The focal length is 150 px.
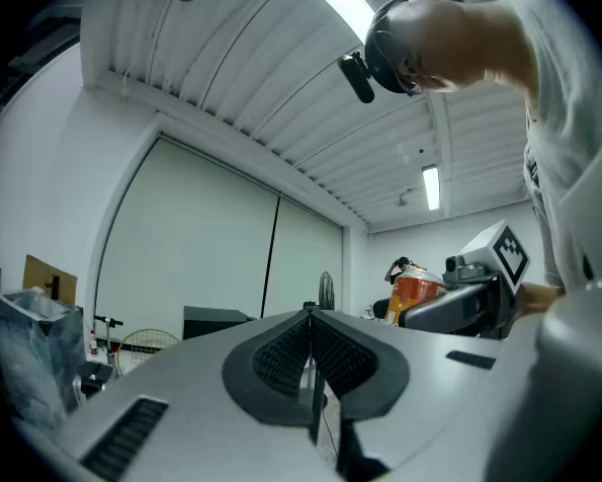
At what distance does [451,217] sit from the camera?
239.8 centimetres

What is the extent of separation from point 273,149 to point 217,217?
112.6 centimetres

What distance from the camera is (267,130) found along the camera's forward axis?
1548 mm

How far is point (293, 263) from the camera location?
221.1 centimetres

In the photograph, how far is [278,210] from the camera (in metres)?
2.181

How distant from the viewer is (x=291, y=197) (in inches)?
93.00

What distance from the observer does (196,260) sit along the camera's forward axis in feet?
4.540

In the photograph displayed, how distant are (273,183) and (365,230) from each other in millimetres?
2570

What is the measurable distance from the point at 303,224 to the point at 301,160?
3.227ft

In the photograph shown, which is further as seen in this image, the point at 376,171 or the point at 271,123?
the point at 376,171

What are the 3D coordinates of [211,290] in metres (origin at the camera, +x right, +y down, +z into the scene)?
(-0.927, 0.510, 1.437)

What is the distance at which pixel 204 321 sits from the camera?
619 millimetres

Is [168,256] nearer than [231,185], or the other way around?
[168,256]

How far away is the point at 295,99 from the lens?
117.6cm

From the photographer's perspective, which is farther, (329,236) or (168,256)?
(329,236)

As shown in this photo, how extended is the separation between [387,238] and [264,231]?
2.923m

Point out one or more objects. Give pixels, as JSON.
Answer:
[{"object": "can", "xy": [415, 287]}]

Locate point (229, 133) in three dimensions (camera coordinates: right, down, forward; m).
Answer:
(-0.846, -1.241, 1.464)
